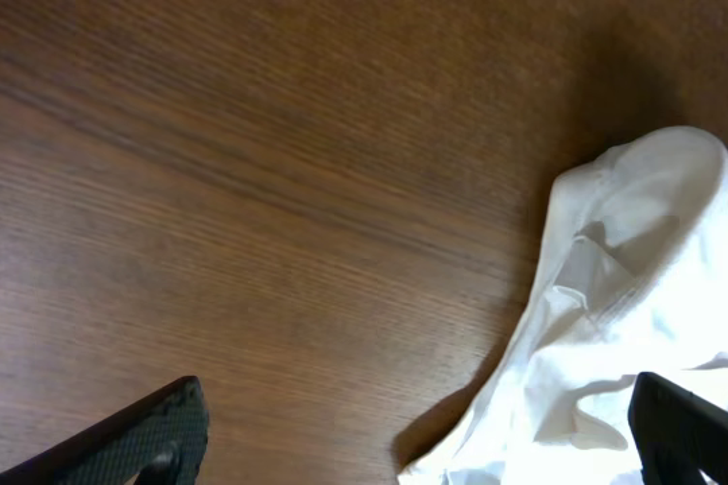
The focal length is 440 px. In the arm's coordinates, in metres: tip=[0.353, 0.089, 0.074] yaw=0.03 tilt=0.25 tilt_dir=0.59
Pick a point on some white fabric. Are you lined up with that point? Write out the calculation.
White fabric: pixel (668, 297)
Going straight down, the gripper lands at: (375, 259)
Gap right in the image ~ 0.111 m
Gap up in the image ~ -0.011 m
Image right, in the arm's axes = (cos(yaw), sin(yaw)) = (cos(0.03), sin(0.03)) = (1.000, 0.030)
Image up, in the arm's axes = (-sin(yaw), cos(yaw)) = (-0.030, 1.000)
Move = gap right * image right + gap up * image up = 0.111 * (1.000, 0.030) + (-0.011) * (-0.030, 1.000) = (0.111, -0.008) m
Goal = tip + move = (0.353, 0.089) + (0.111, -0.008) = (0.464, 0.081) m
Length of the move = sqrt(0.111**2 + (-0.008)**2) = 0.111 m
Lined up (within 0.02 m)? 0.111 >= 0.02, so no
